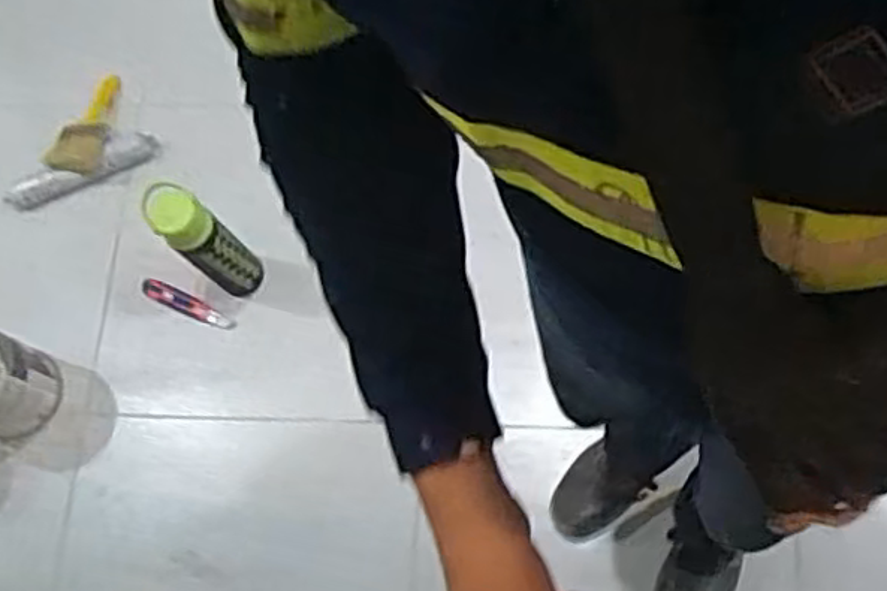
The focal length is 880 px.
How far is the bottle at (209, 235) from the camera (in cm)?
144.9
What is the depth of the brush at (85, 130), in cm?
163.3
